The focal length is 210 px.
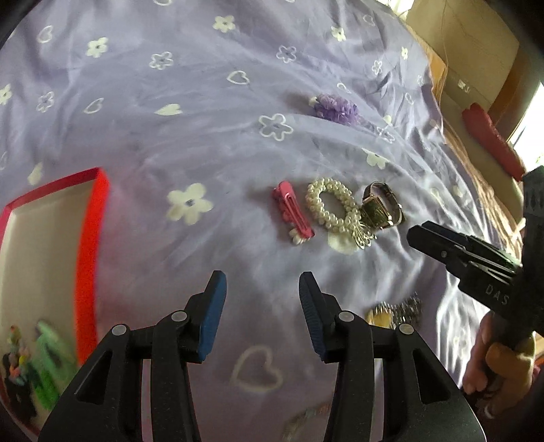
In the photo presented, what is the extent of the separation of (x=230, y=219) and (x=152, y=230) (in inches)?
2.73

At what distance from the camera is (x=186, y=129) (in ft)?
0.720

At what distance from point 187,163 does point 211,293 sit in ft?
0.500

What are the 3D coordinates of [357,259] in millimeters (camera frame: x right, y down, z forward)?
(90, 34, 183)

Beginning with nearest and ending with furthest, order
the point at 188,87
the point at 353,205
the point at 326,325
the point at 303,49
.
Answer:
the point at 326,325 < the point at 353,205 < the point at 188,87 < the point at 303,49

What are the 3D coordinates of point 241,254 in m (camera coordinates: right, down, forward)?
(-0.017, 0.024, 0.167)

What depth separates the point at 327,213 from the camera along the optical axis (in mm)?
192

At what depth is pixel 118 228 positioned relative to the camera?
16.0cm

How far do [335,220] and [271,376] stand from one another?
146mm

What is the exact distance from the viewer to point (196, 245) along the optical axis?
16.5cm

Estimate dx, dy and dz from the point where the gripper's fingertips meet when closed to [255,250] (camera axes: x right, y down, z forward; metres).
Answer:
(-0.005, -0.013, 0.040)

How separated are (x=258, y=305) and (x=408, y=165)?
0.327 meters

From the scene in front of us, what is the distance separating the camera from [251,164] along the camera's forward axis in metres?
0.212

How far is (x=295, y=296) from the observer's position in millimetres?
157

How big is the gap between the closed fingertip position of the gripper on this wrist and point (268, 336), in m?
0.048

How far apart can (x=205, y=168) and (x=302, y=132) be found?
13.4cm

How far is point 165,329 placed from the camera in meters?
0.067

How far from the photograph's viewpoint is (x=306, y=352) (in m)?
0.133

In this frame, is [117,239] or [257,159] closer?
[117,239]

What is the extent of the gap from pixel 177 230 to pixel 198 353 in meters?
0.123

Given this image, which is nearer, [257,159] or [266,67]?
[257,159]

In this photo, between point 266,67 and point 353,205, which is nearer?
point 353,205

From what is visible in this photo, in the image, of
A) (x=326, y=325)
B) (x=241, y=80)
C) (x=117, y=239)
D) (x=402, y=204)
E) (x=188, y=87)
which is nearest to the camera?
(x=326, y=325)

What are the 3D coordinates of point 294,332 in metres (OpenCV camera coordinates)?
(0.024, 0.081, 0.141)

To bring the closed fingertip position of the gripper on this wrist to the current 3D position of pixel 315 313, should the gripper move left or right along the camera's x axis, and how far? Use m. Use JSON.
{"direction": "right", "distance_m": 0.023}

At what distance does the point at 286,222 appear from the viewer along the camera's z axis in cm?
18.9

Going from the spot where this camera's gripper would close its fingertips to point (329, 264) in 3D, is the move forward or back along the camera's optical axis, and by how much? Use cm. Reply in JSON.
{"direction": "forward", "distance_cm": 4.6}
